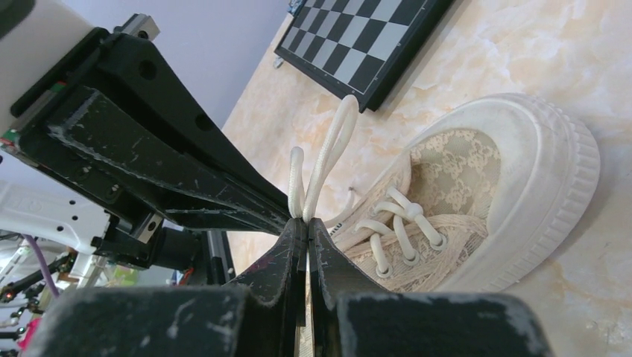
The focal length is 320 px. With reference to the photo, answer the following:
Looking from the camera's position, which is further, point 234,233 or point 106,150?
point 234,233

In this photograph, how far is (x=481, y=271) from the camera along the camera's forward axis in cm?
15.5

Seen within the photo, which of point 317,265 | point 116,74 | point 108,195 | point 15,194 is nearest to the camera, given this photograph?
point 317,265

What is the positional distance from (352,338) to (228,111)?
0.77 metres

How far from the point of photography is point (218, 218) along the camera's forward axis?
0.19 meters

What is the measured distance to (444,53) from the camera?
0.27m

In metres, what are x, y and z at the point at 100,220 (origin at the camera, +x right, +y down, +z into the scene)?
(-0.289, 0.054, 0.428)

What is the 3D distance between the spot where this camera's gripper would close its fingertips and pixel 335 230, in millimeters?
64

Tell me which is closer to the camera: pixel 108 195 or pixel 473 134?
pixel 108 195

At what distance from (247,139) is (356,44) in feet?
0.93

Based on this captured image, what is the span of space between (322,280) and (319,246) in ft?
0.09

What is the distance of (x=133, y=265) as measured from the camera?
0.46 m

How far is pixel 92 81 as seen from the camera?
0.12 meters

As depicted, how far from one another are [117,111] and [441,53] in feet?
0.83

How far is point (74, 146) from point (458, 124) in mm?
178

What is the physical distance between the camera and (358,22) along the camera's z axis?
1.186 feet

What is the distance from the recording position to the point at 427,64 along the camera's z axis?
285 mm

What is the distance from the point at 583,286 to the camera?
15.1cm

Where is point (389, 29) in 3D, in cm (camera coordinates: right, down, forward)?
(7.1, -14.7, 31.2)

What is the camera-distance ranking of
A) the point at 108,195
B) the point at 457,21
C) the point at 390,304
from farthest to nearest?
the point at 457,21
the point at 108,195
the point at 390,304

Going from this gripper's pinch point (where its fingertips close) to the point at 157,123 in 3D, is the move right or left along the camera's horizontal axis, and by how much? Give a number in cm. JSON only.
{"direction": "left", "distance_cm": 6.6}

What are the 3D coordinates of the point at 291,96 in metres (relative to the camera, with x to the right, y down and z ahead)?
(-0.037, -0.126, 0.482)

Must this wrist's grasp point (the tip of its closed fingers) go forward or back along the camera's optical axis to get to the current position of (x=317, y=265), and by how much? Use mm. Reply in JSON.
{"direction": "back", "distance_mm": 59}

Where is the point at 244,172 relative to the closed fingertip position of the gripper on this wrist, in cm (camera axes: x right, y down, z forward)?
(-3.2, -2.5, 1.3)

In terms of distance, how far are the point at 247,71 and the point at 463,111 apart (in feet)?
2.03

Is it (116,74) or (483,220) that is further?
(483,220)

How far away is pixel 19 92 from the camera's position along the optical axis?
0.12m
